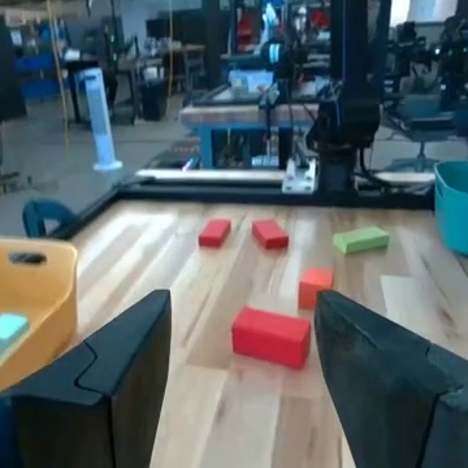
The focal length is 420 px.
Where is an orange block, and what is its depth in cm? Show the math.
Pixel: (317, 277)
Edges: (313, 310), (318, 268)
Apparent size = sqrt((318 - 313)^2 + (310 - 268)^2) = 42 px
Real size: about 4.1 cm
Depth = focal length * real size / apparent size = 420 * 4.1 / 42 = 41.0 cm
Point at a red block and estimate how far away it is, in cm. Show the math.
Pixel: (272, 336)
Edges: (232, 327), (308, 346)
Apparent size = sqrt((308 - 232)^2 + (346 - 327)^2) = 78 px
Real size: about 6.3 cm
Depth = focal length * real size / apparent size = 420 * 6.3 / 78 = 33.9 cm
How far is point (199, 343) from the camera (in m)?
0.376
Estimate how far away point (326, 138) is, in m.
0.627
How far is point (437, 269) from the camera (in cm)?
46.1
